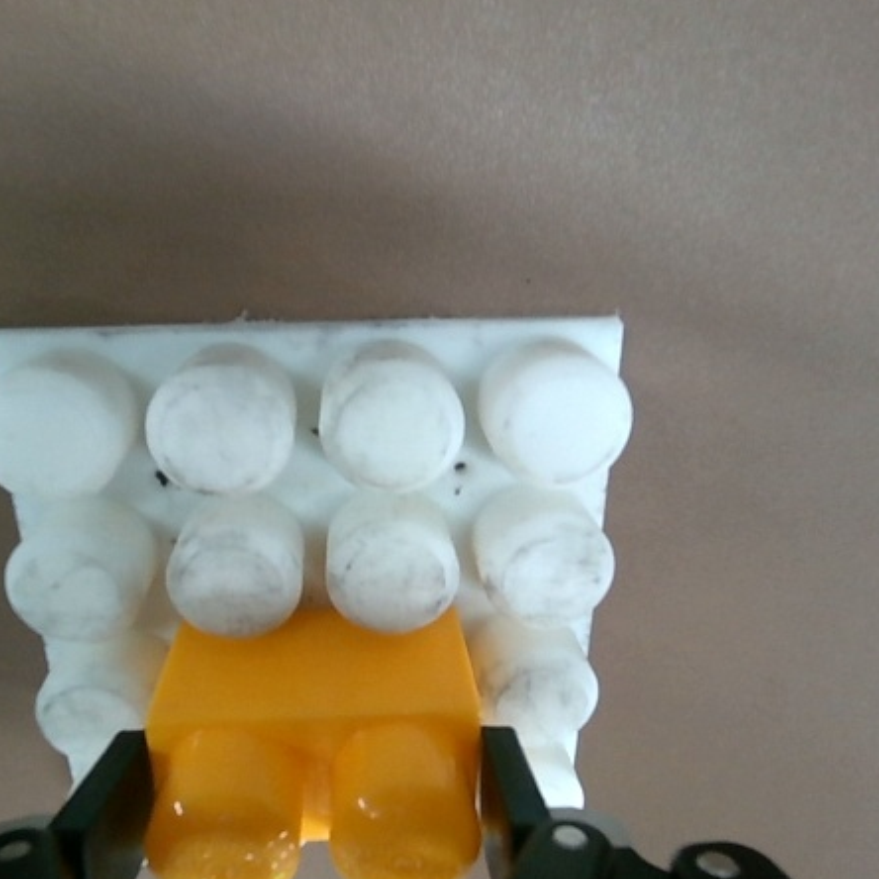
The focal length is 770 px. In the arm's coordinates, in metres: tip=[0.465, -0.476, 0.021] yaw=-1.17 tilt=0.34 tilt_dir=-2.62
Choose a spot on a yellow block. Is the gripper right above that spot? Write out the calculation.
Yellow block: at (315, 749)
Spot straight below the gripper: (318, 759)
Error right in the picture: about 0.001 m
Error up in the picture: about 0.018 m
Picture right, in the arm's axes = (cos(yaw), sin(yaw)) = (cos(-1.17), sin(-1.17)) = (0.390, -0.921)
Picture up, in the arm's axes = (-sin(yaw), cos(yaw)) = (0.921, 0.390)
Move = error right * picture right + error up * picture up = 0.001 * (0.390, -0.921) + 0.018 * (0.921, 0.390) = (0.017, 0.006) m
Goal = tip + move = (0.465, -0.476) + (0.017, 0.006) = (0.482, -0.470) m
Length of the move = sqrt(0.017^2 + 0.006^2) = 0.018 m
Lined up (within 0.02 m)? 0.018 < 0.02, so yes
